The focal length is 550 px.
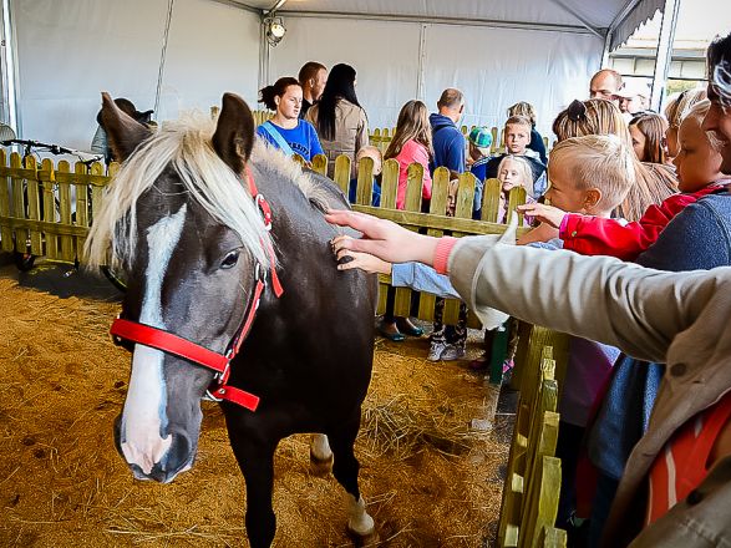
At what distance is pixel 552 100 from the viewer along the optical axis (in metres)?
12.1

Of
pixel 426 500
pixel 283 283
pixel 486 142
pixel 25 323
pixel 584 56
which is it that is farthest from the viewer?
pixel 584 56

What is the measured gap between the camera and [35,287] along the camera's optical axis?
5146 millimetres

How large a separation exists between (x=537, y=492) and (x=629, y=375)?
540 mm

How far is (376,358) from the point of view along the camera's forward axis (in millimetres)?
4231

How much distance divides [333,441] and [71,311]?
3.43m

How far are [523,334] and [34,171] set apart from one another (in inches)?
182

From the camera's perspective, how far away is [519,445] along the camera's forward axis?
5.87 feet

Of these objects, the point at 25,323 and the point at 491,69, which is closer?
the point at 25,323

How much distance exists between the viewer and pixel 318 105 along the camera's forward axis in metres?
4.98

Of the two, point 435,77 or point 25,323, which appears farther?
point 435,77

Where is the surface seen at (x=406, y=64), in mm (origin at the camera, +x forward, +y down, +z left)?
(12338, -4712, -918)

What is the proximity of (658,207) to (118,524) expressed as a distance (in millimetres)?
2501

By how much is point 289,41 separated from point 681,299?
13261 millimetres

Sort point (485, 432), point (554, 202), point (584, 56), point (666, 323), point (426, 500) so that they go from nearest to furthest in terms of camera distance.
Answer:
point (666, 323)
point (554, 202)
point (426, 500)
point (485, 432)
point (584, 56)

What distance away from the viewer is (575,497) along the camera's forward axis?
1937 mm

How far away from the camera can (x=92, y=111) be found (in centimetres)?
803

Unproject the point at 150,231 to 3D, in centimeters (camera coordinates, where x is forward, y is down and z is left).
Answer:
(125, -10, 50)

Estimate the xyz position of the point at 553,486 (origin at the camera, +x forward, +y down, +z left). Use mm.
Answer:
(1034, 397, -351)

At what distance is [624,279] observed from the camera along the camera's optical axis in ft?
3.62

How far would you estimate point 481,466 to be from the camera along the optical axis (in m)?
3.01

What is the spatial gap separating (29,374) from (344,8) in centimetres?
1100

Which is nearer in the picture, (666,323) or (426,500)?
(666,323)
